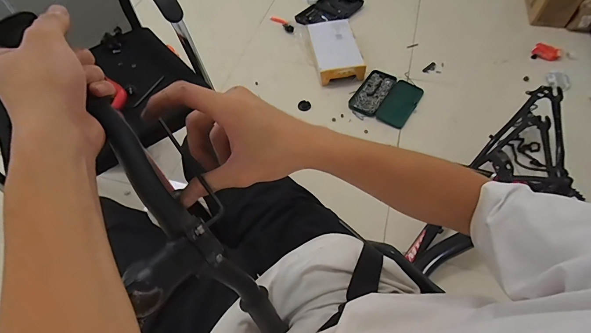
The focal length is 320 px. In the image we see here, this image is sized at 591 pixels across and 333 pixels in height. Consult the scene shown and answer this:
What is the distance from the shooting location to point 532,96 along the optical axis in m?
1.132

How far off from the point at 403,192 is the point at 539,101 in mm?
1194

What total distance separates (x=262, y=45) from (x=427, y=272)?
1226mm

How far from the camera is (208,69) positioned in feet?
4.889

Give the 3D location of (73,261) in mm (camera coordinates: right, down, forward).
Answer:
(-130, 56, 191)

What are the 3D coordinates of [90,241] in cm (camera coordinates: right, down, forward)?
(-13.0, 4.8, 20.6)

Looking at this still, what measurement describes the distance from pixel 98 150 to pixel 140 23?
954mm

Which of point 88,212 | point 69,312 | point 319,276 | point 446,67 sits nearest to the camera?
point 69,312

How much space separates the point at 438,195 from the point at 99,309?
0.306m

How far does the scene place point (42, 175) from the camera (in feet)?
0.651

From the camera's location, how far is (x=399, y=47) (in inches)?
63.48

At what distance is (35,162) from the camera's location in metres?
0.200

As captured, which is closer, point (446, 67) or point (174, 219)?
point (174, 219)

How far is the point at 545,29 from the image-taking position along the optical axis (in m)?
1.521

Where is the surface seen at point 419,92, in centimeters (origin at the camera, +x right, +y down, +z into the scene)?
(53.0, -31.8, 138.8)

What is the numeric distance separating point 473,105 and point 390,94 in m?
0.451

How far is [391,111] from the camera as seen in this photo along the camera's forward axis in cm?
132.0

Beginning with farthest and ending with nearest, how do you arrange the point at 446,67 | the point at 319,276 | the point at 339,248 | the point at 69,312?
the point at 446,67
the point at 339,248
the point at 319,276
the point at 69,312

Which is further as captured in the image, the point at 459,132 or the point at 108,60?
the point at 459,132

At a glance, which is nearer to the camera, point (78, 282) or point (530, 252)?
point (78, 282)

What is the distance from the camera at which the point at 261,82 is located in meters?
1.486

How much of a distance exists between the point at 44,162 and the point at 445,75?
5.163ft

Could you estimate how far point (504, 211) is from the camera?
300mm
